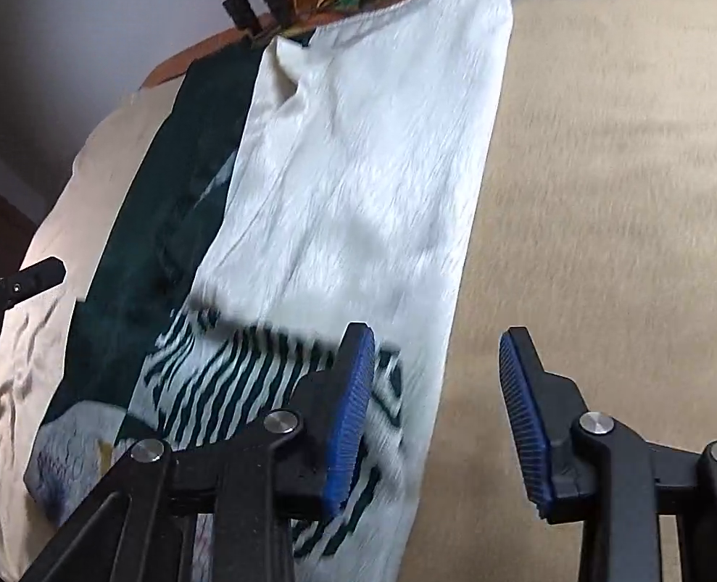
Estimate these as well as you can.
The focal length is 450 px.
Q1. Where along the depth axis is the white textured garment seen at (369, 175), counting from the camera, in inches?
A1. The camera is 8.3 in from the white textured garment seen at (369, 175).

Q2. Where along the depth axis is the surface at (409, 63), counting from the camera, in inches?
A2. The camera is 9.5 in from the surface at (409, 63).

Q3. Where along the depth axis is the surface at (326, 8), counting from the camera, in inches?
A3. The camera is 13.9 in from the surface at (326, 8).

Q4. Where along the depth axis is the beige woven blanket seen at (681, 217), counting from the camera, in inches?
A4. The camera is 5.4 in from the beige woven blanket seen at (681, 217).

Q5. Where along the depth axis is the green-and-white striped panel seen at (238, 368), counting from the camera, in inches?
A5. The camera is 7.5 in from the green-and-white striped panel seen at (238, 368).

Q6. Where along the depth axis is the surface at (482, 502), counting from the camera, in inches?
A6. The camera is 5.2 in from the surface at (482, 502).

